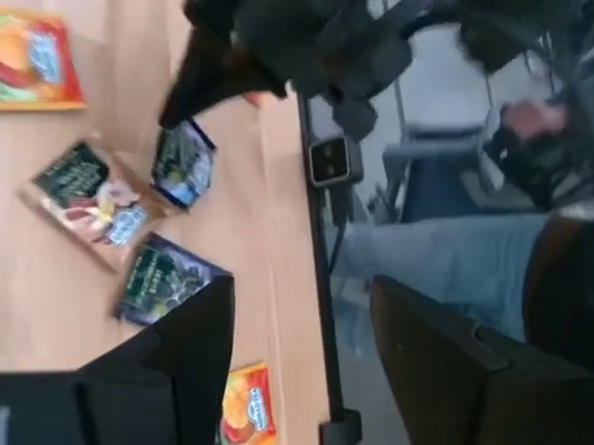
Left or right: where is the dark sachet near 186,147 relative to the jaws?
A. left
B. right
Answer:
A.
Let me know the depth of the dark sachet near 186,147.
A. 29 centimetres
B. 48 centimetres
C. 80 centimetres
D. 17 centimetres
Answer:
A.
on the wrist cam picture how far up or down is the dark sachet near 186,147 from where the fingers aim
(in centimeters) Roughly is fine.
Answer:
Up by 1 centimetre.
